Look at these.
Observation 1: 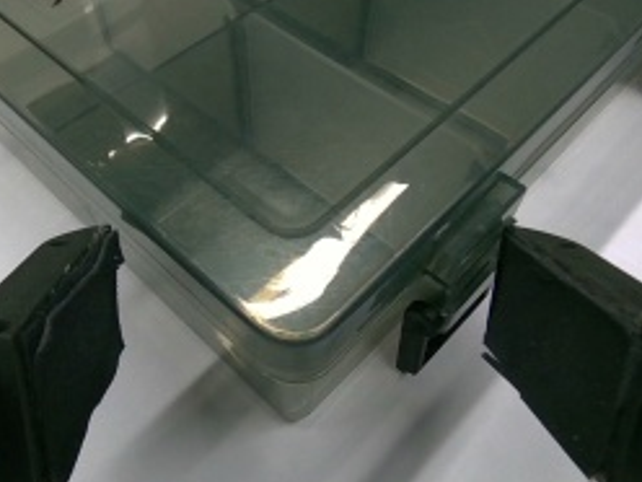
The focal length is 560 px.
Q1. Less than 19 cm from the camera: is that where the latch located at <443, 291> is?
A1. Yes

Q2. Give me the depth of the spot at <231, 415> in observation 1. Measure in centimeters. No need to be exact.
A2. Roughly 11 cm

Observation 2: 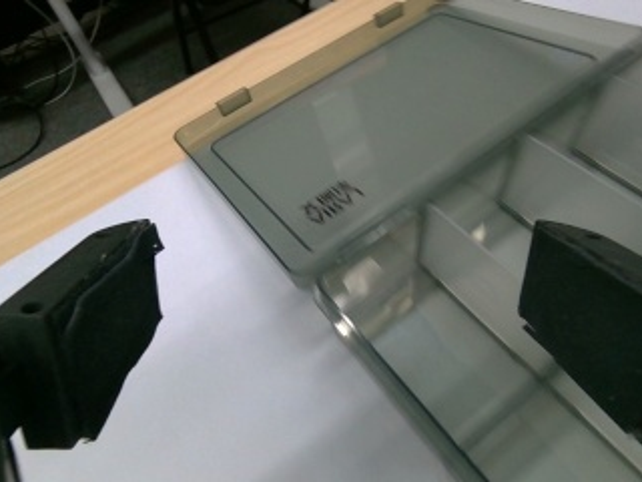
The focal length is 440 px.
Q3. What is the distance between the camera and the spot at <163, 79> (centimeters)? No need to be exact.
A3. Roughly 139 cm

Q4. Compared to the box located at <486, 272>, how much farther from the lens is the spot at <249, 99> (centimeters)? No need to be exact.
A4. Roughly 11 cm

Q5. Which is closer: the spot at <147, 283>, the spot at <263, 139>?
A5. The spot at <147, 283>

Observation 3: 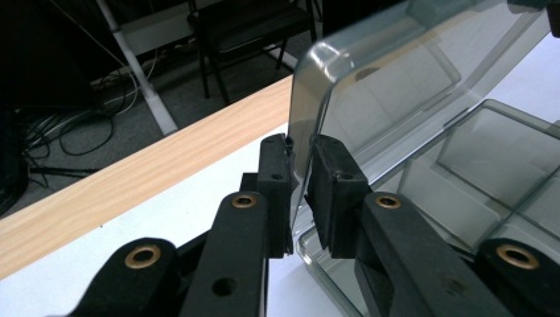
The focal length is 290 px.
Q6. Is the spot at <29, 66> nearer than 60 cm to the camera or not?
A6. No

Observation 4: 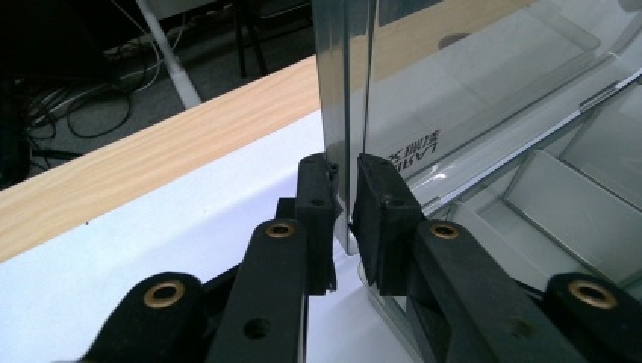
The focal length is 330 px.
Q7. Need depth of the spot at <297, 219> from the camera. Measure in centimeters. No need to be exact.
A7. Roughly 8 cm

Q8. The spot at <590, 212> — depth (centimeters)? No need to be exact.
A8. Roughly 14 cm

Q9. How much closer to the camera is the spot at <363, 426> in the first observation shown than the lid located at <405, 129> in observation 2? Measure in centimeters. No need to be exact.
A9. 12 cm

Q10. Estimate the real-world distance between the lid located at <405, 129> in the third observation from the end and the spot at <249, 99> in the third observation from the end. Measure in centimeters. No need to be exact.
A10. Roughly 9 cm

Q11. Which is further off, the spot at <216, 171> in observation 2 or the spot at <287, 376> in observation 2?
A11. The spot at <216, 171> in observation 2

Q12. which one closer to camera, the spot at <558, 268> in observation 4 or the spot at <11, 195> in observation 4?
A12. The spot at <558, 268> in observation 4

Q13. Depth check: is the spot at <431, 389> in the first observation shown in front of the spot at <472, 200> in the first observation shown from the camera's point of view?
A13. No

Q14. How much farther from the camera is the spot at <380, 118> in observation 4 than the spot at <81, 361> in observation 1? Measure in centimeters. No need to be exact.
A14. 2 cm

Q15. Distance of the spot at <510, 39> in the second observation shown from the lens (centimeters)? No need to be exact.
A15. Roughly 26 cm

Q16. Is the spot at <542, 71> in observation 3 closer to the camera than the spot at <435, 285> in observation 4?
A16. No

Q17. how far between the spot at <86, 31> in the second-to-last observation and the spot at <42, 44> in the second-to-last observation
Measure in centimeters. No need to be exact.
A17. Roughly 28 cm

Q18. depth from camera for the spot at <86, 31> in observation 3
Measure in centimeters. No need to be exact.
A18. Roughly 132 cm

